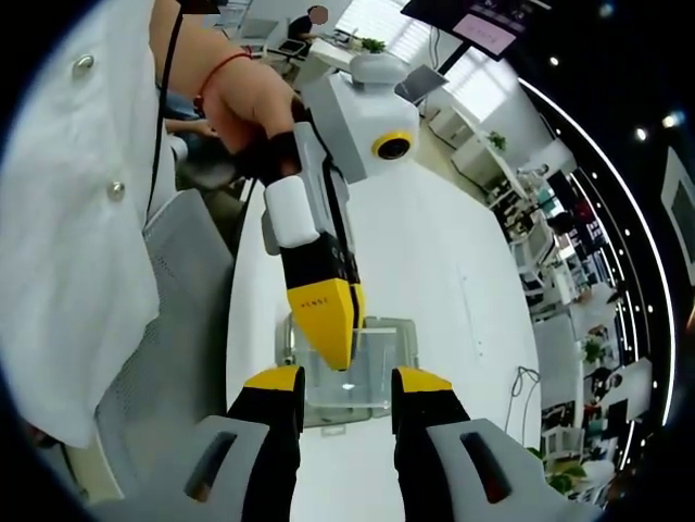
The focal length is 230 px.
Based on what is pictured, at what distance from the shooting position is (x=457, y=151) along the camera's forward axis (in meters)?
3.354

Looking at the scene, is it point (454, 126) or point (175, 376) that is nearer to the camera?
point (175, 376)

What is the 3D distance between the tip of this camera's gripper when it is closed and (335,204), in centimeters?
10.5

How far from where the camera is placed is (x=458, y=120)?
352.1cm

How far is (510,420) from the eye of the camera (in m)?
0.478

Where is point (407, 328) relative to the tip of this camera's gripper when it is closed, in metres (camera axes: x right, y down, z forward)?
(0.104, 0.051, 0.270)

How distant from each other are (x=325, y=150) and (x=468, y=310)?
58.9 cm

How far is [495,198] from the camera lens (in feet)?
11.022

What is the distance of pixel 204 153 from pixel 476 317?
1049 millimetres

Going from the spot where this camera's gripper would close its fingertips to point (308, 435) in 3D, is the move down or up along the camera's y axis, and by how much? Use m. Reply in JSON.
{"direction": "down", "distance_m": 0.181}

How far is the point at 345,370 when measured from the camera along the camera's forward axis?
11.5 centimetres

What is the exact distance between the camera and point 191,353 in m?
0.222

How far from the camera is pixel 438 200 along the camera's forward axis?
29.60 inches

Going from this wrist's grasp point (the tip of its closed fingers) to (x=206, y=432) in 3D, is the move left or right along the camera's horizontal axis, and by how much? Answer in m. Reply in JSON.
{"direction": "left", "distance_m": 0.049}

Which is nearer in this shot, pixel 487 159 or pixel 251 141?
pixel 251 141

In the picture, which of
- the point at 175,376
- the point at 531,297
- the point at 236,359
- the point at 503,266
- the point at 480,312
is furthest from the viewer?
the point at 531,297

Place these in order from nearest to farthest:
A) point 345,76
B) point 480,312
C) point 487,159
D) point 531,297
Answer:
point 345,76, point 480,312, point 531,297, point 487,159

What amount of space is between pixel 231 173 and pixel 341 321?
924mm

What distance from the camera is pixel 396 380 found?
0.318 feet

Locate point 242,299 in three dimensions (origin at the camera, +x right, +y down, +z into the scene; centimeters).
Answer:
(-15.4, 4.8, 31.0)

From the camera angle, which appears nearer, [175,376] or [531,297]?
[175,376]

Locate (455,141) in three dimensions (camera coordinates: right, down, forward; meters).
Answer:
(2.277, -2.638, 3.975)

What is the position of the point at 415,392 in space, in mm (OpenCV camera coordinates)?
(28, 51, 81)

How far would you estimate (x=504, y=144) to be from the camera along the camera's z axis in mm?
3071

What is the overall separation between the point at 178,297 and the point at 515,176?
4.799 meters

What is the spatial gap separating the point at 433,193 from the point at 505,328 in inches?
21.60

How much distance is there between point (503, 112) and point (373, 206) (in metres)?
5.662
